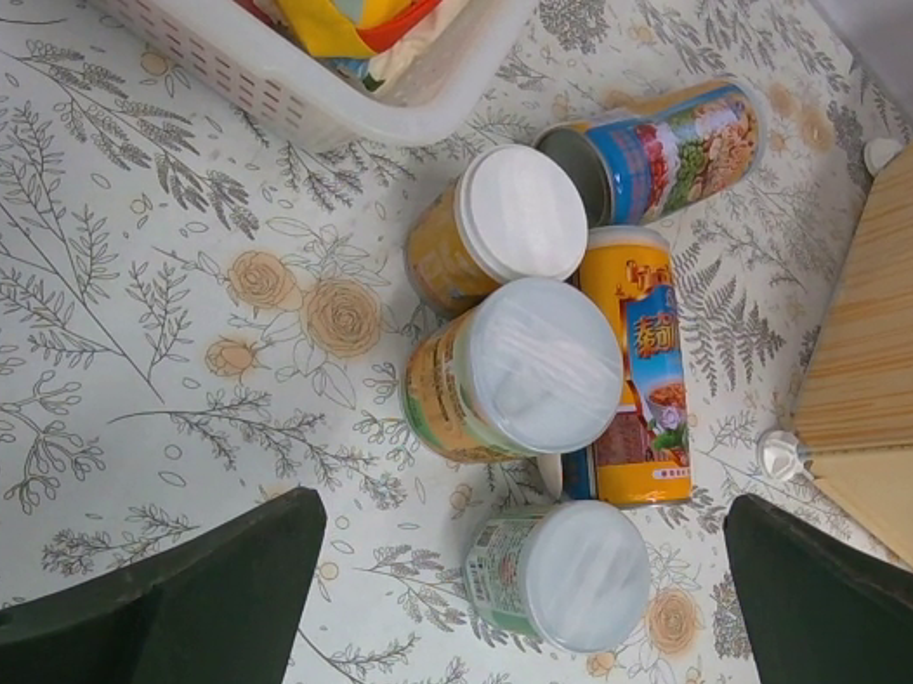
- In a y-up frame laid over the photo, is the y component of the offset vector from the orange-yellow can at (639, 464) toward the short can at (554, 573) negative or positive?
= negative
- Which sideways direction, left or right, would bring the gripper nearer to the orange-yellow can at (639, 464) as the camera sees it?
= right
